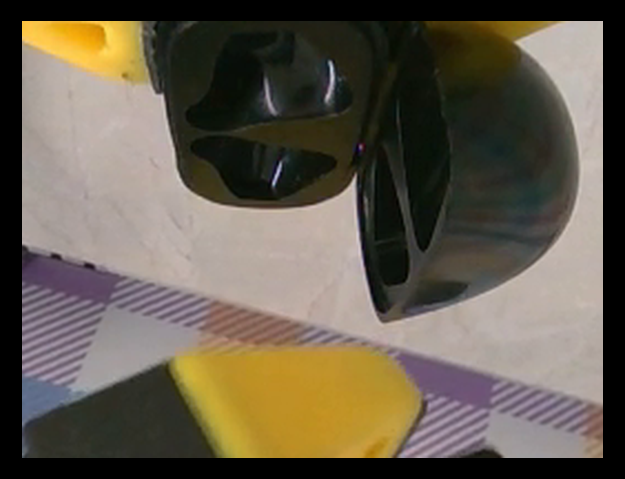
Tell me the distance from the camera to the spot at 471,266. The depth is 7.9cm.
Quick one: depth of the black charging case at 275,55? Somewhere near 8.3cm.
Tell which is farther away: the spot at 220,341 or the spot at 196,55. The spot at 220,341, I'd say.
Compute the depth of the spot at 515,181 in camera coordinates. About 7.1cm from the camera.
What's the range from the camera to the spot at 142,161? Its depth is about 60.0cm.
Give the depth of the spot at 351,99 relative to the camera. Close to 8.0cm.
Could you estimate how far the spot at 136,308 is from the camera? The camera is 77.4cm from the spot at 136,308.
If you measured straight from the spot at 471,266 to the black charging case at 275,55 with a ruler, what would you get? They're about 2.6cm apart.
